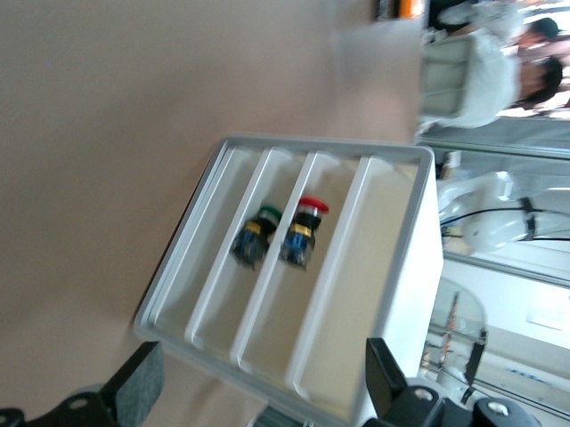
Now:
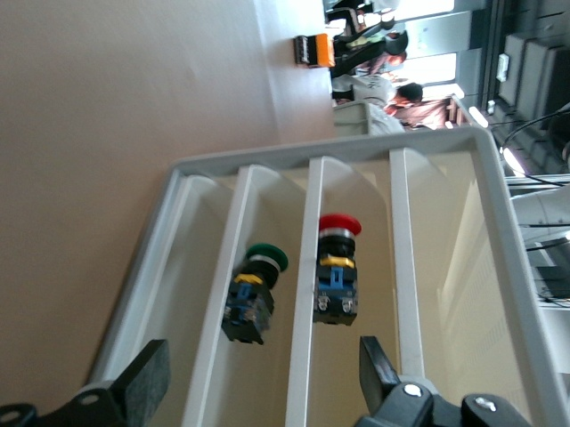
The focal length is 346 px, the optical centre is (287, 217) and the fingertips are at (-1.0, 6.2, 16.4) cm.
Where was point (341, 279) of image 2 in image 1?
[300, 242]
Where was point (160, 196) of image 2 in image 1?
[214, 159]
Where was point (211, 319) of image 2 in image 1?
[223, 247]
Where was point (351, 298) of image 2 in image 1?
[302, 255]
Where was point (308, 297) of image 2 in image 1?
[277, 249]
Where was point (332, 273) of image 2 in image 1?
[295, 237]
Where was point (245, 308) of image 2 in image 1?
[245, 247]
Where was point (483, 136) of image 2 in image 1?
[426, 157]
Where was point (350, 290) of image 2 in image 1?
[303, 250]
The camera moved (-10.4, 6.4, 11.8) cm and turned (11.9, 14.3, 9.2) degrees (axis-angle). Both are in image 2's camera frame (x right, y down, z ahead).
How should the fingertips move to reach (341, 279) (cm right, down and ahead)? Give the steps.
In image 1: (300, 242)
Lens distortion: small
Corrected for the turn = (300, 242) rotated by (-11.9, -14.3, -9.2) degrees = (222, 322)
Shift in x = 222 - 341 = -119 px
Pixels from centre = 222 - 287 = -65 px
Depth = (focal length * move right - pixels from centre * move ahead) / shift = (346 * (-10.4) - (-65) * 11.8) / (-119) = (-3598.4 - (-767)) / (-119) = -2831.4 / (-119) = 23.8 cm
Right of the camera = (x - centre x) * depth / focal length = (341 - 287) * 23.8 / 346 = 3.7 cm
Down from the camera = (y - centre y) * depth / focal length = (279 - 217) * 23.8 / 346 = 4.3 cm
From the fingertips = (right, down, depth) - fingertips = (3.7, 4.3, 23.8) - (-1.0, 6.2, 16.4) = (4.7, -1.9, 7.4) cm
Between the fingers? no
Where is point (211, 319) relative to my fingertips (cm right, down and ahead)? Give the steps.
In image 1: (223, 247)
Lens distortion: small
Corrected for the turn = (223, 247) rotated by (-11.9, -14.3, -9.2) degrees = (135, 347)
Shift in x = 135 - 211 = -76 px
Pixels from centre = 135 - 287 = -152 px
Depth = (focal length * move right - pixels from centre * move ahead) / shift = (346 * (-10.4) - (-152) * 11.8) / (-76) = (-3598.4 - (-1793.6)) / (-76) = -1804.8 / (-76) = 23.7 cm
Right of the camera = (x - centre x) * depth / focal length = (211 - 287) * 23.7 / 346 = -5.2 cm
Down from the camera = (y - centre y) * depth / focal length = (319 - 217) * 23.7 / 346 = 7.0 cm
From the fingertips = (right, down, depth) - fingertips = (-5.2, 7.0, 23.7) - (-1.0, 6.2, 16.4) = (-4.2, 0.8, 7.3) cm
Between the fingers? no
